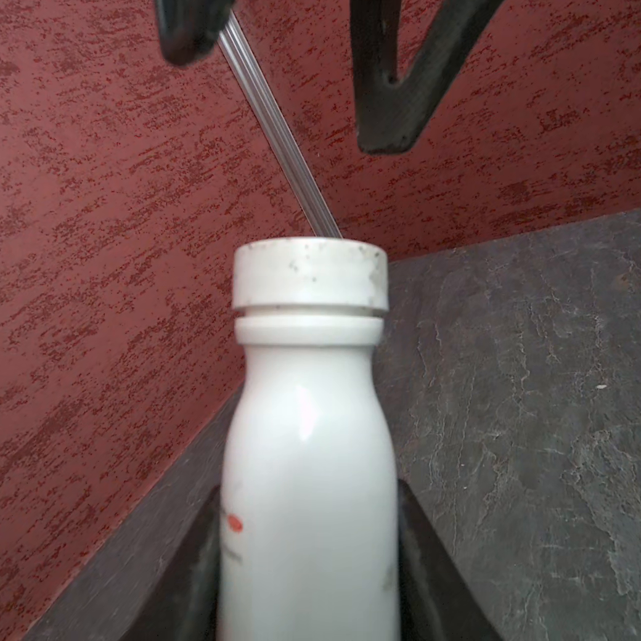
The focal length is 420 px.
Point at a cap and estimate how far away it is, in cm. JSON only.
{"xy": [285, 269], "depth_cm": 7.4}
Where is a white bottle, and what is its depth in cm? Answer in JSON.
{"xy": [310, 488], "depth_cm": 6.7}
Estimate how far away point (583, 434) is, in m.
0.280
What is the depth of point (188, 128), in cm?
63.2
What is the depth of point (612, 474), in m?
0.250
